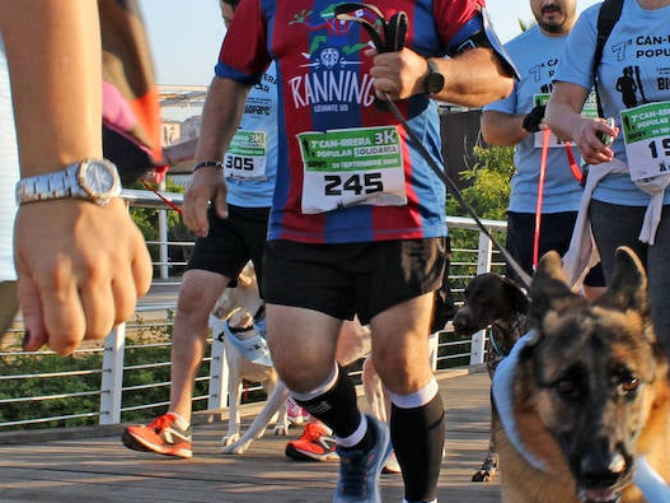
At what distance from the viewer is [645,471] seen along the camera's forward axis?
2.66 m

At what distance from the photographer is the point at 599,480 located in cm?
270

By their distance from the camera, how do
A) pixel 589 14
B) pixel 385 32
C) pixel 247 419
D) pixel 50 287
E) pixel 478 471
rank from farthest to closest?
pixel 247 419, pixel 478 471, pixel 589 14, pixel 385 32, pixel 50 287

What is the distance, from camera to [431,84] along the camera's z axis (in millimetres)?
3954

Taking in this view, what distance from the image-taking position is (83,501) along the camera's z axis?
230 inches

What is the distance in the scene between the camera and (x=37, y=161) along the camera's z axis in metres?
1.45

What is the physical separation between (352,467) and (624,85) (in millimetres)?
1873

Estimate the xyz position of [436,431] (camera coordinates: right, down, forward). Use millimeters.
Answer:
(364, 634, 4282)

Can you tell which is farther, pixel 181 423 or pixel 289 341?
pixel 181 423

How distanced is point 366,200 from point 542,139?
7.86 ft

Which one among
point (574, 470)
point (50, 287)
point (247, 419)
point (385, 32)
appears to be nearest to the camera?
point (50, 287)

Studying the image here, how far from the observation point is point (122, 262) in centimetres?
148

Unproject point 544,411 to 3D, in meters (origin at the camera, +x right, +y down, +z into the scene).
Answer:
(0.53, 0.40, 2.99)

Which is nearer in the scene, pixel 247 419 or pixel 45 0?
pixel 45 0

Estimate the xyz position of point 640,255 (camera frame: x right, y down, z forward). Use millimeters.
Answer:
(1191, 16, 4607)

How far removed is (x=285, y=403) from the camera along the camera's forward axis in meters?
7.75

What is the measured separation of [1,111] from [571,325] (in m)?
1.84

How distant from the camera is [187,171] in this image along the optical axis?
18.3ft

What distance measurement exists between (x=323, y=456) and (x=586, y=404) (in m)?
4.16

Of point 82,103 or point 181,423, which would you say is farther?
point 181,423

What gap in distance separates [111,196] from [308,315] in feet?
9.00

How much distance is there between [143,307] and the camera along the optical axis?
429 inches

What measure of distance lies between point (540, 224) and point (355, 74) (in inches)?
103
